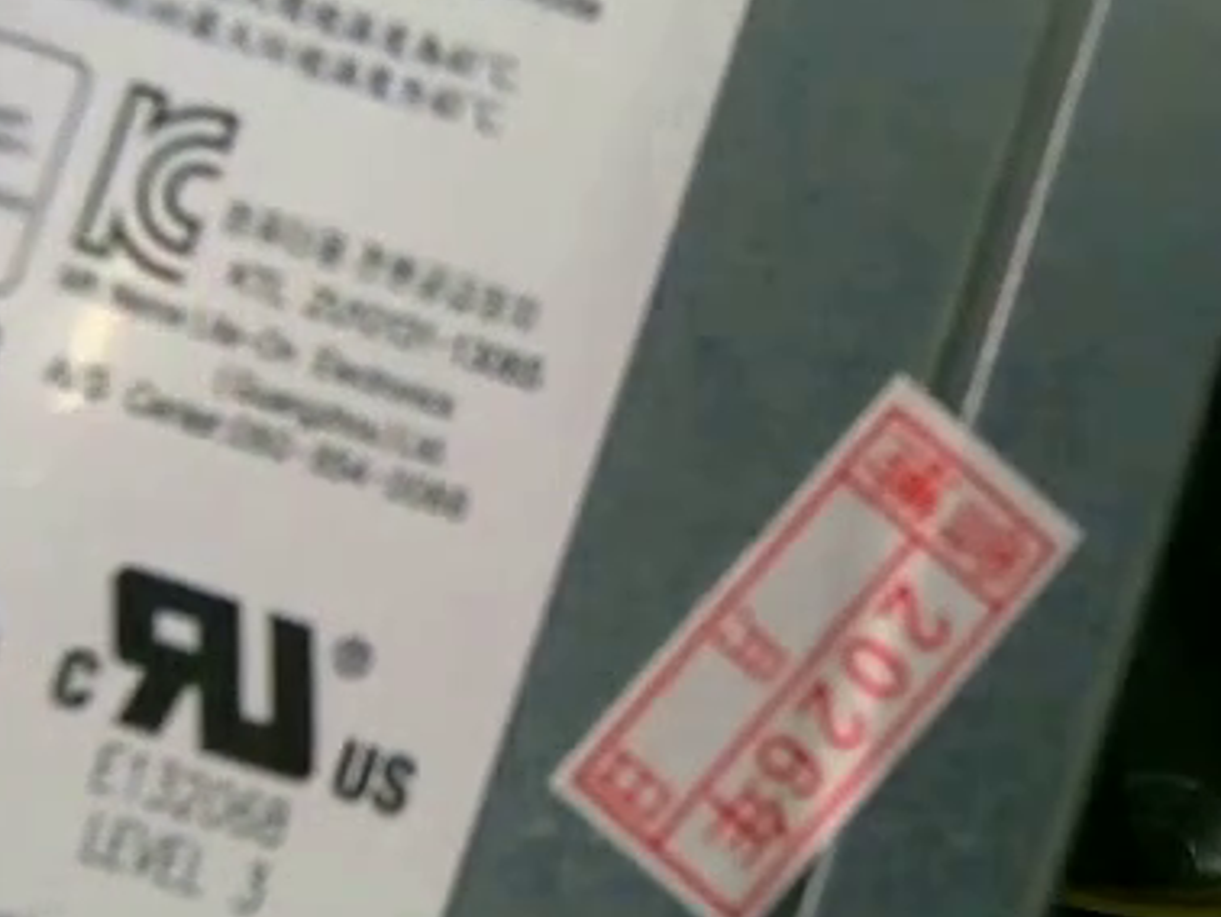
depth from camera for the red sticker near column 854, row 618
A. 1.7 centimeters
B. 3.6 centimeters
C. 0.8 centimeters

B

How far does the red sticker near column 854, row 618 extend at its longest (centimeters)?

1.5 centimeters

